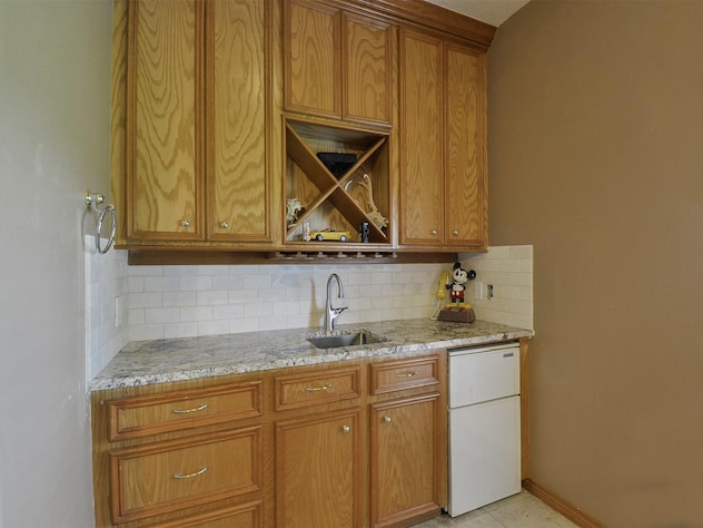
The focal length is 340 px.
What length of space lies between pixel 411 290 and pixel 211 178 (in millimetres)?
1491

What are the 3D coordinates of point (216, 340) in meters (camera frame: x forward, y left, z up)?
(1.79, 0.72, -0.40)

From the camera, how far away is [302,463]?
1.49 metres

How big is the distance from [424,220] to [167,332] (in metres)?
1.59

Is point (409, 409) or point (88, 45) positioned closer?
point (88, 45)

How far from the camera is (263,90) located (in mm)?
1693

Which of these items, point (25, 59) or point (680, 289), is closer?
point (25, 59)

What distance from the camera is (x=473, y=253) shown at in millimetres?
2403

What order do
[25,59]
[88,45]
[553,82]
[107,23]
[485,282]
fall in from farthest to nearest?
[485,282] → [553,82] → [107,23] → [88,45] → [25,59]

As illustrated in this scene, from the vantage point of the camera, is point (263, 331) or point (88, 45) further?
point (263, 331)

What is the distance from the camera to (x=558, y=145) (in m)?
1.83

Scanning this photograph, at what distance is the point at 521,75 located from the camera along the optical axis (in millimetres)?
2041

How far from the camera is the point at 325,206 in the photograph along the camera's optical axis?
216 cm

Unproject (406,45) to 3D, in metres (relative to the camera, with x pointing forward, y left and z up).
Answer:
(2.01, -0.33, 1.30)

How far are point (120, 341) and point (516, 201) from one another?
2297 millimetres

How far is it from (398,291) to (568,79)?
1.55m

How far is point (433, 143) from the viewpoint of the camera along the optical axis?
208 centimetres

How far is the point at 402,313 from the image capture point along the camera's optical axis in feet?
7.86

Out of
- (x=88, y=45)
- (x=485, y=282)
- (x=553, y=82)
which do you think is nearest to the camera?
(x=88, y=45)

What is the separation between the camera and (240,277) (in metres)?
1.98

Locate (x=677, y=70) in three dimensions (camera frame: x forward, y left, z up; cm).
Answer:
(136, -133, 78)

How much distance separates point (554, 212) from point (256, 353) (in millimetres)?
1738

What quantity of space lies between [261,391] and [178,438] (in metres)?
0.34
